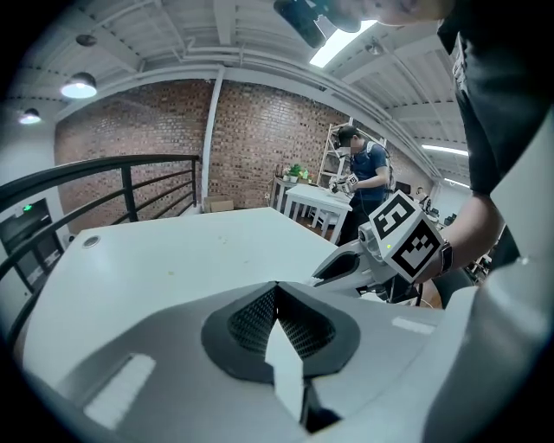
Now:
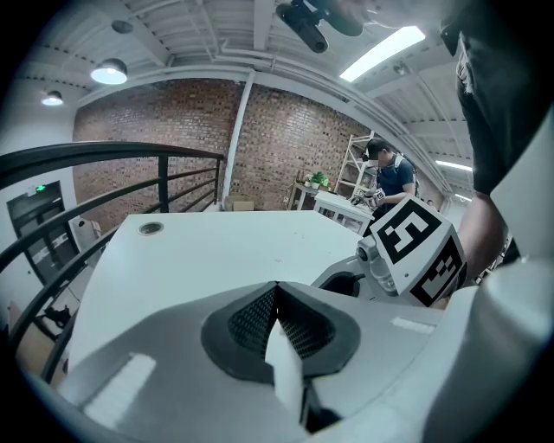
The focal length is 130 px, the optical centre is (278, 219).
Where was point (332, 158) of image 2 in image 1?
[312, 149]
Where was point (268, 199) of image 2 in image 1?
[249, 197]
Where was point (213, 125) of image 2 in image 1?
[186, 126]
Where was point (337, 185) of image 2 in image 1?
[319, 177]
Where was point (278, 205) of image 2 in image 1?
[260, 202]
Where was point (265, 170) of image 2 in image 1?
[242, 167]
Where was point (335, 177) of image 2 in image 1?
[316, 169]
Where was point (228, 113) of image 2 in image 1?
[201, 113]
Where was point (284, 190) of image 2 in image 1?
[264, 186]
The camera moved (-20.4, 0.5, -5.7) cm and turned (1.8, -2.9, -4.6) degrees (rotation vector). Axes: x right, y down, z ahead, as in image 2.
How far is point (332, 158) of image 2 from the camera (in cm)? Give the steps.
Match in image 1: (312, 149)
Lens distortion: too large to triangulate
Estimated depth ≈ 236.2 cm
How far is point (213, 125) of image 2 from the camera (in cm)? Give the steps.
Match in image 1: (186, 126)
Lens distortion: too large to triangulate
Estimated depth ≈ 180.5 cm
